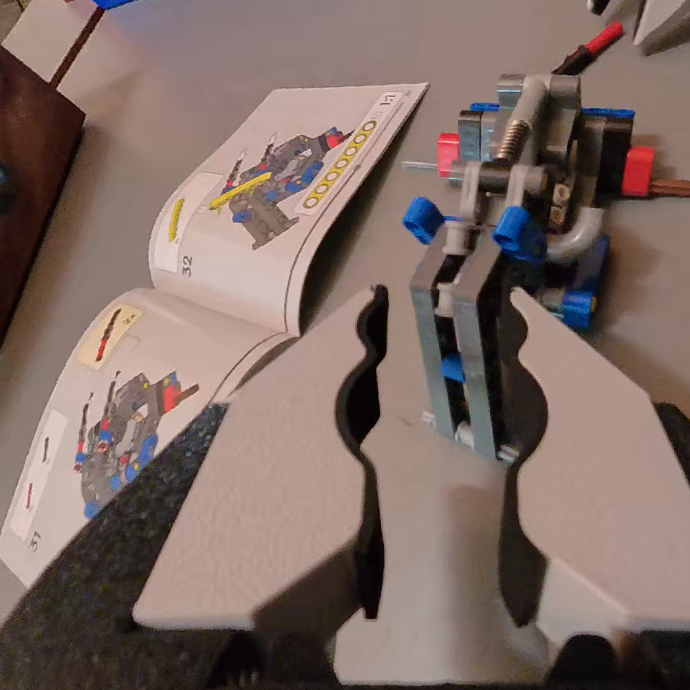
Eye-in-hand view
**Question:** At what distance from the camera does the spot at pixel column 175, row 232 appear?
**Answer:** Approximately 11.0 in.

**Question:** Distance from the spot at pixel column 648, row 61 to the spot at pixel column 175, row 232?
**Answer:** About 8.5 in.

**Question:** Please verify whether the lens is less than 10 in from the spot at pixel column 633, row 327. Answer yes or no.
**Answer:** Yes

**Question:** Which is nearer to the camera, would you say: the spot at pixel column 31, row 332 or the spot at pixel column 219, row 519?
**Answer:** That's the spot at pixel column 219, row 519.

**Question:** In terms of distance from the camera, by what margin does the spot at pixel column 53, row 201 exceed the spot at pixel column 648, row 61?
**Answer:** by 8.2 in

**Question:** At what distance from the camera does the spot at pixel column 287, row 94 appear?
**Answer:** The spot at pixel column 287, row 94 sits about 12.2 in away.

